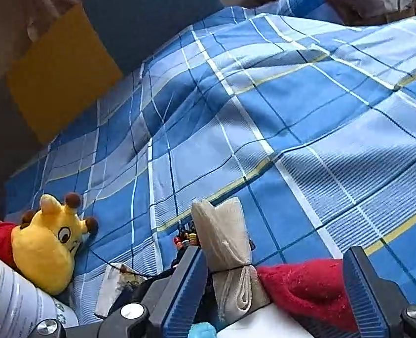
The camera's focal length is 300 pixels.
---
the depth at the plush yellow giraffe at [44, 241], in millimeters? 356
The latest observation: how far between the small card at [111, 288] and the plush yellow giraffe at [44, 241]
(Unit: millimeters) 181
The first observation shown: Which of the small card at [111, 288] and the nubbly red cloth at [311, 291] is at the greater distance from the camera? small card
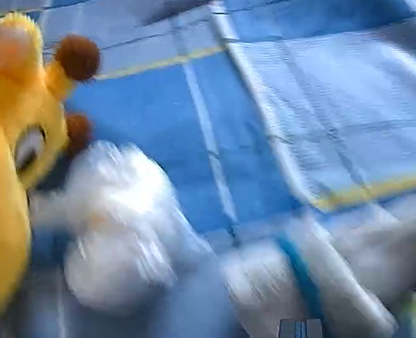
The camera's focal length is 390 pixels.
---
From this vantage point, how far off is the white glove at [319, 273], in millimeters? 138
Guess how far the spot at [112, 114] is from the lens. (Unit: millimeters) 255
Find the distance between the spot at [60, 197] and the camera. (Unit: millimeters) 181
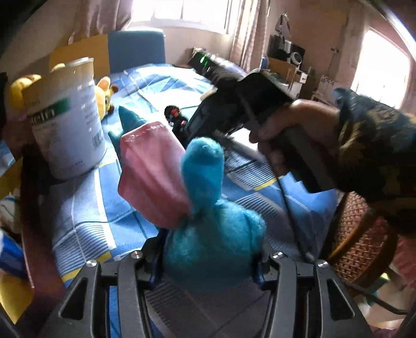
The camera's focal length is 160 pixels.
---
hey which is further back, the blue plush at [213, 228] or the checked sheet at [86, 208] checked sheet
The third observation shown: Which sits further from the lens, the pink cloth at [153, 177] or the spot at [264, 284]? pink cloth at [153, 177]
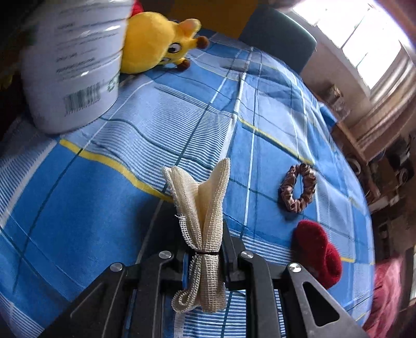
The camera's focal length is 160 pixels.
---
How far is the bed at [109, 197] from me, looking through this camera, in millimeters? 108
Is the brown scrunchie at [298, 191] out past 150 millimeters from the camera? Yes
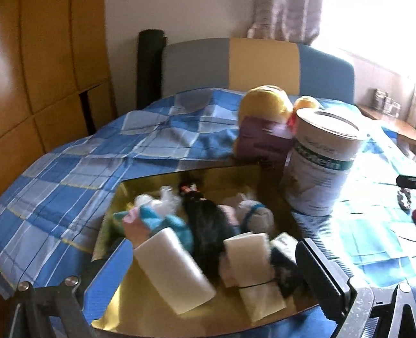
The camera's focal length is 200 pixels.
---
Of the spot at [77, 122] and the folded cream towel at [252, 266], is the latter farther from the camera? No
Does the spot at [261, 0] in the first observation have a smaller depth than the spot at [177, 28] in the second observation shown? No
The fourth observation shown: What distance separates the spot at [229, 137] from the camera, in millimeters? 192
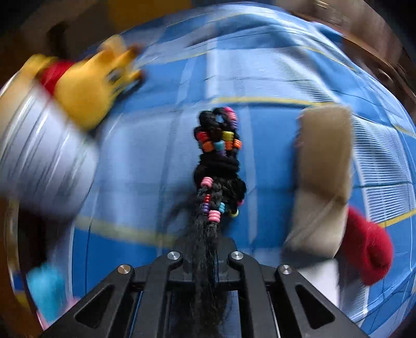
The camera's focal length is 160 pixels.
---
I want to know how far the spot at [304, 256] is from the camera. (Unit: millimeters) 100
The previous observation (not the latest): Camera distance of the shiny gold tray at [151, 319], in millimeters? 188
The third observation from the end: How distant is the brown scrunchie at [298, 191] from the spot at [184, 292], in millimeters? 199
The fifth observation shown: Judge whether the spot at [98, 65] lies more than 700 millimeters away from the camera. Yes
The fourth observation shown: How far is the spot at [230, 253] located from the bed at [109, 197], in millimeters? 96
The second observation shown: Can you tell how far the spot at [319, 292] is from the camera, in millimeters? 136
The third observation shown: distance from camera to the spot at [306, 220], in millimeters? 172
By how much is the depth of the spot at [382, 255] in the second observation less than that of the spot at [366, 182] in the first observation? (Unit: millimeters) 108
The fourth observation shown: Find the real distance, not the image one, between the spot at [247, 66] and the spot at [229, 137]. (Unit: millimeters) 320
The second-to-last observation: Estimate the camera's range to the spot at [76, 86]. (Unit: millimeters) 905
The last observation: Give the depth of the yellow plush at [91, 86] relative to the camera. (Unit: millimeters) 128
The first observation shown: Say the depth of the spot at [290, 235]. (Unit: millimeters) 264
